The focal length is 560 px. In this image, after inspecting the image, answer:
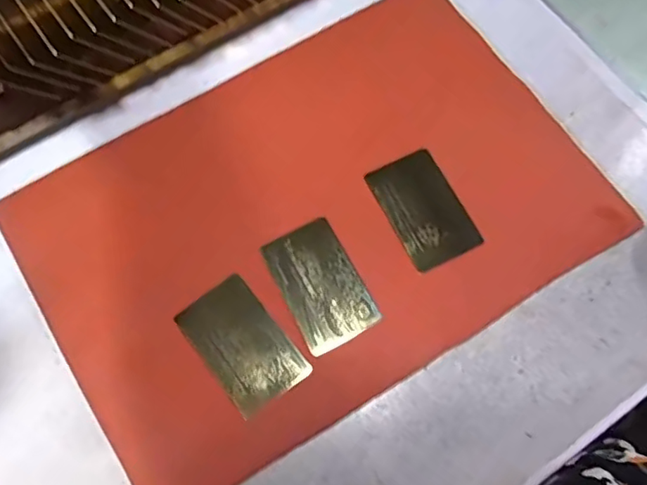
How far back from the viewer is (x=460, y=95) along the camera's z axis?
42.7cm

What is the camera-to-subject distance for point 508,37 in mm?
468

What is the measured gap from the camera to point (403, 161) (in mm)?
418

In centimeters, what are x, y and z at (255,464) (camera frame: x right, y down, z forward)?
(-4.3, 14.1, 35.3)

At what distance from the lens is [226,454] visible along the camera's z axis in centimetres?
35.3

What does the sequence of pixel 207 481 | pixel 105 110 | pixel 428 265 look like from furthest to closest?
pixel 105 110 → pixel 428 265 → pixel 207 481

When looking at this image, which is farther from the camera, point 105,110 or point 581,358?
point 105,110

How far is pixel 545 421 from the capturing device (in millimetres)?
363

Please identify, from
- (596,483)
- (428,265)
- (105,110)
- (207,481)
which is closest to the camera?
(596,483)

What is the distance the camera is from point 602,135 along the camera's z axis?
43.9cm

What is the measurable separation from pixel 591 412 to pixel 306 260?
0.210 meters

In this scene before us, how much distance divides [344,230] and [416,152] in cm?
8.3

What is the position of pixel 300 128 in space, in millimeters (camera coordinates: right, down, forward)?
(-17, -84, 422)

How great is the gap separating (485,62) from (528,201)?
0.118 metres

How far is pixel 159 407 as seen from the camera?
1.172ft

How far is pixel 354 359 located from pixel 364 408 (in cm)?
3.2

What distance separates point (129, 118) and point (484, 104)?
26.7cm

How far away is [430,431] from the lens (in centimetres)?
36.2

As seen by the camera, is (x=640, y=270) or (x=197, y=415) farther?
(x=640, y=270)

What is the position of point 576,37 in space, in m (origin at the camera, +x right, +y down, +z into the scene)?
(0.205, -0.166, 0.469)

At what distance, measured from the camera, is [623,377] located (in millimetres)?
373

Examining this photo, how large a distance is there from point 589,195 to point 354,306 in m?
0.190
